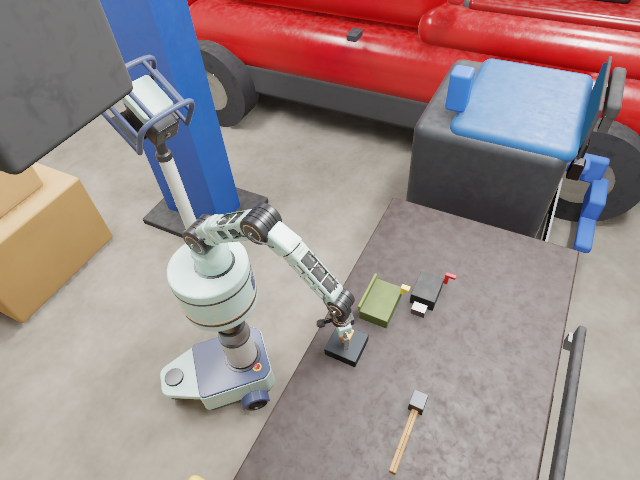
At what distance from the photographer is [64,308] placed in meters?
3.094

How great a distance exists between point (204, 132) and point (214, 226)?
58.61 inches

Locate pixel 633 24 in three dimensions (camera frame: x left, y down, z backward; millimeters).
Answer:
(-1858, -1277, -2724)

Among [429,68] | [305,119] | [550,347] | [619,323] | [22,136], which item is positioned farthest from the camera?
[305,119]

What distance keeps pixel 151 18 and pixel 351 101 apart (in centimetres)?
180.0

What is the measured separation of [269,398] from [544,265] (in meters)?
1.555

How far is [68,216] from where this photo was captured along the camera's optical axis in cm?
307.7

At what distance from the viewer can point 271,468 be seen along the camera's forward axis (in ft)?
4.980

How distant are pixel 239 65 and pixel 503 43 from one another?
83.05 inches

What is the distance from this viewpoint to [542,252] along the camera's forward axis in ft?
6.710

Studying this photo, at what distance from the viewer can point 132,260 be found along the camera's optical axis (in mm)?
3341

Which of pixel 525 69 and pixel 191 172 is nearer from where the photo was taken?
pixel 525 69

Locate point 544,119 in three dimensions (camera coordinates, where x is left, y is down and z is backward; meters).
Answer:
(-1.055, -0.566, -2.160)

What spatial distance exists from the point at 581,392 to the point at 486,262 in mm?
1134

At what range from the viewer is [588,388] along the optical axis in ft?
8.323

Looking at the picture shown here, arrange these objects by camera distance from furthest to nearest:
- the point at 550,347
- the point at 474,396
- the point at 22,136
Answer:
the point at 550,347, the point at 474,396, the point at 22,136

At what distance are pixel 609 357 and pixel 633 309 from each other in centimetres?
41.7

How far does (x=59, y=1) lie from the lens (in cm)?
88.2

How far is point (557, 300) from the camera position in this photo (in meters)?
1.878

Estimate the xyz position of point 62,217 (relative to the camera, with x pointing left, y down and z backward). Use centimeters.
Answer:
(170.1, -14.9, -303.8)

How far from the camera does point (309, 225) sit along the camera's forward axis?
11.389ft

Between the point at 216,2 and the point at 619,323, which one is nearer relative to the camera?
the point at 619,323
